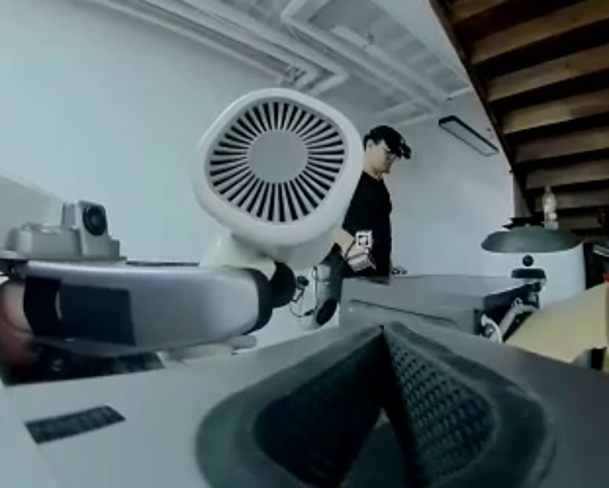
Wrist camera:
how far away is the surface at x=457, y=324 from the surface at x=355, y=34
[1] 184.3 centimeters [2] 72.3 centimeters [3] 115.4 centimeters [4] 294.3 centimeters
[1] 184.3 centimeters

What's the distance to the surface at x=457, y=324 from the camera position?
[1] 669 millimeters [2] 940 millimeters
[1] 669 millimeters

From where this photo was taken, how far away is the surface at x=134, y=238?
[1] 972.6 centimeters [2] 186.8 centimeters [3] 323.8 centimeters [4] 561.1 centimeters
[2] 186.8 centimeters

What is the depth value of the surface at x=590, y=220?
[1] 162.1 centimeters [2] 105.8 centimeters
[1] 162.1 centimeters

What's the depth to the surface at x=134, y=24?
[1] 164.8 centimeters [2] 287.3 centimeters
[1] 164.8 centimeters

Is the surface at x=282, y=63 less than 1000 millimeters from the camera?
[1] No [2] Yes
[1] No

